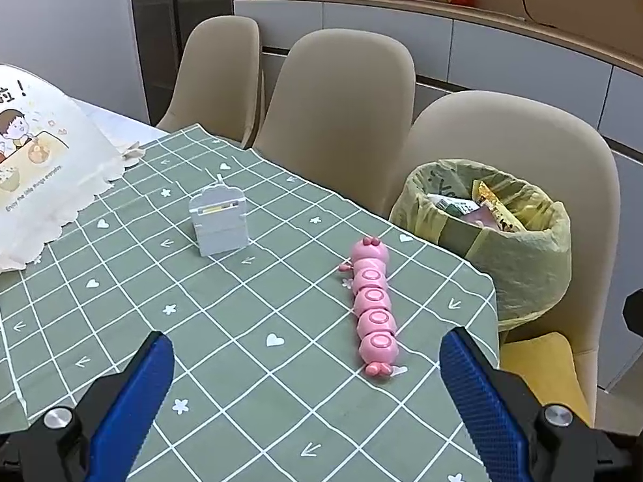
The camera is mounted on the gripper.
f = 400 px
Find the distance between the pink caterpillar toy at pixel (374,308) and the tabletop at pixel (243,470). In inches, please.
That's roughly 6.9 in.
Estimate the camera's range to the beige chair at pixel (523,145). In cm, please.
54.2 cm or so.
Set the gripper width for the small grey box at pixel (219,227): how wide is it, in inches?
About 2.3 in across.
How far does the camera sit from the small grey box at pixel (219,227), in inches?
It's 16.3 in away.
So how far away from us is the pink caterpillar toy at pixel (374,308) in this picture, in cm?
Approximately 34.1 cm.
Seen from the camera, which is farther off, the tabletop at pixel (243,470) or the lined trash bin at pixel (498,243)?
The lined trash bin sits farther back.
